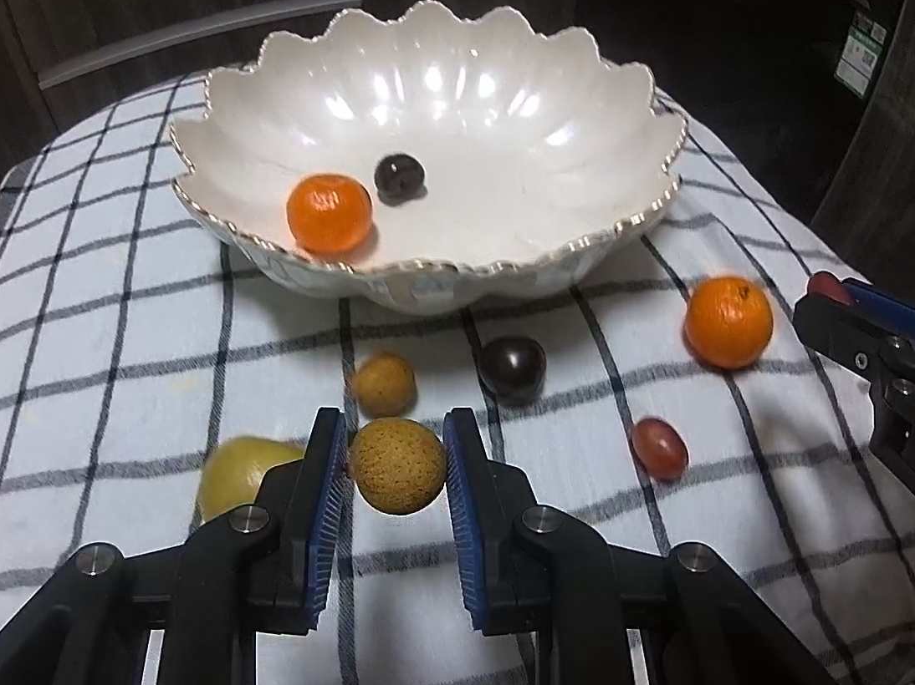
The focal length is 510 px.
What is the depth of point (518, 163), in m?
0.312
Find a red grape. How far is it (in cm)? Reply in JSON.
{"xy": [660, 448], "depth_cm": 17.9}
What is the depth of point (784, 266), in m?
0.243
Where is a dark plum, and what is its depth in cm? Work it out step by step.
Position in the image: (511, 366)
Edges: (513, 336), (513, 407)
Size in the image = 407 - 336 = 71 px
Real size: about 3.0 cm
Depth = focal length * real size / size in the image = 510 * 3.0 / 71 = 21.5 cm
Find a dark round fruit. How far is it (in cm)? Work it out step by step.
Position in the image: (398, 178)
Edges: (374, 184), (424, 173)
Size in the image = sqrt((424 - 374)^2 + (184 - 173)^2) = 51 px
Real size: about 2.9 cm
Depth = focal length * real size / size in the image = 510 * 2.9 / 51 = 29.0 cm
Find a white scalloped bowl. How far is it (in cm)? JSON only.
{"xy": [568, 260], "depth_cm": 18.1}
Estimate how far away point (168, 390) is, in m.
0.225
